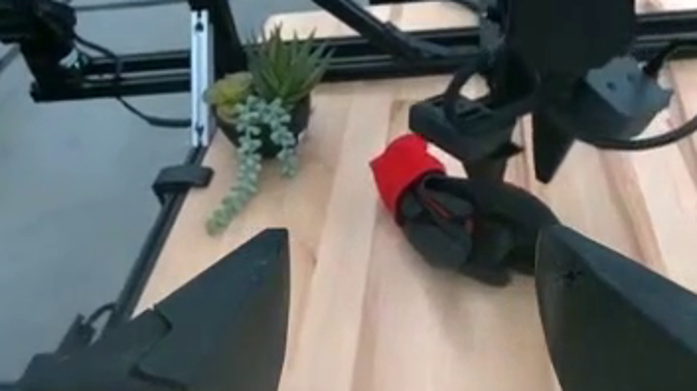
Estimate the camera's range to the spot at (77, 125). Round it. 95 inches
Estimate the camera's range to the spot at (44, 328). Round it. 67 inches
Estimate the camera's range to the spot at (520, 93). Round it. 15 inches
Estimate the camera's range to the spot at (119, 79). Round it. 32 inches
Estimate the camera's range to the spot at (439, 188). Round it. 20 inches
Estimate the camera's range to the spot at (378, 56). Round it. 30 inches
